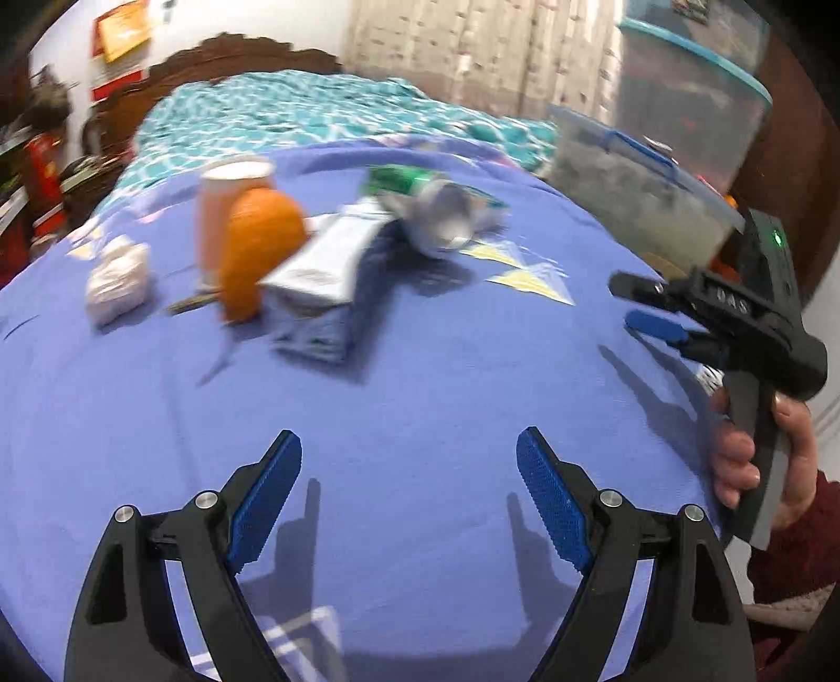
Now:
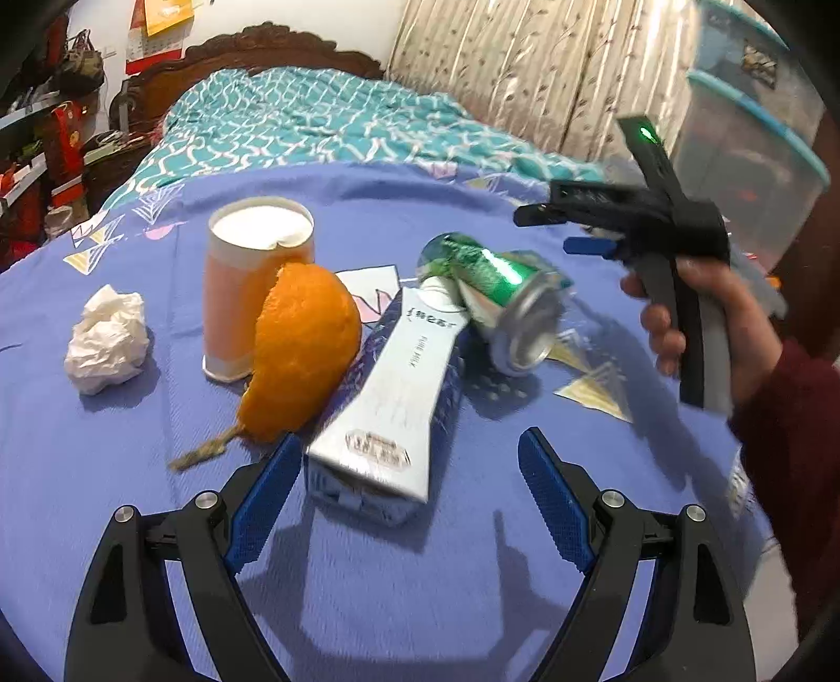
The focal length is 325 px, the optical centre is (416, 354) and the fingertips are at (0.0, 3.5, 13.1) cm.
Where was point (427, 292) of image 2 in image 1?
[360, 205]
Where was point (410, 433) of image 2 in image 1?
[336, 267]
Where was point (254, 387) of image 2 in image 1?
[229, 268]
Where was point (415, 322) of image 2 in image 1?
[348, 219]
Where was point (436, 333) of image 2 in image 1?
[364, 223]
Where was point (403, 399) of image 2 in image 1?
[333, 253]
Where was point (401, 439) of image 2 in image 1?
[330, 269]
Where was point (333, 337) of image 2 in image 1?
[284, 228]
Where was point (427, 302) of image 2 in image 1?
[359, 210]
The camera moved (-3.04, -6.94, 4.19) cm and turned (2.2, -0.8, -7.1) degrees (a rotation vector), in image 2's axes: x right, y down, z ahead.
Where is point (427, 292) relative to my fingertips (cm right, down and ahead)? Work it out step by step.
Same point in image 1: (360, 205)
Lens distortion: too large to triangulate
Depth by eye ≈ 17.6 cm
Right of the camera = (x − centre x) × depth ÷ focal length = (427 − 416) × 17.6 ÷ 325 = 0.6 cm
Down from the camera = (y − centre y) × depth ÷ focal length = (292 − 354) × 17.6 ÷ 325 = -3.4 cm
From the fingertips = (right, down, depth) − fingertips = (0.6, -3.4, 17.6) − (0.0, 3.5, 13.1) = (0.6, -6.9, 4.5) cm
If I closed now, would that point be between the fingertips? no
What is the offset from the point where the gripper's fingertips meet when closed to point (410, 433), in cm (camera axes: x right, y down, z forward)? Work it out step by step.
Same point in image 1: (336, 267)
Lens distortion: small
Without the rotation = (336, 267) rotated by (-2.2, 0.8, 7.1) degrees = (352, 272)
Disparity in y = 272 − 433 = -161 px
Pixels from centre = 272 − 354 = -82 px
Depth = (focal length × move down − pixels from centre × move ahead) ÷ disparity = (325 × (-6.94) − (-82) × 4.19) ÷ (-161) = (-2255.5 − (-343.58)) ÷ (-161) = -1911.92 ÷ (-161) = 11.9 cm
Right of the camera = (x − centre x) × depth ÷ focal length = (410 − 416) × 11.9 ÷ 325 = -0.2 cm
Down from the camera = (y − centre y) × depth ÷ focal length = (433 − 354) × 11.9 ÷ 325 = 2.9 cm
From the fingertips = (right, down, depth) − fingertips = (-0.2, 2.9, 11.9) − (0.0, 3.5, 13.1) = (-0.2, -0.6, -1.2) cm
If I closed now, would that point be between the fingertips? yes
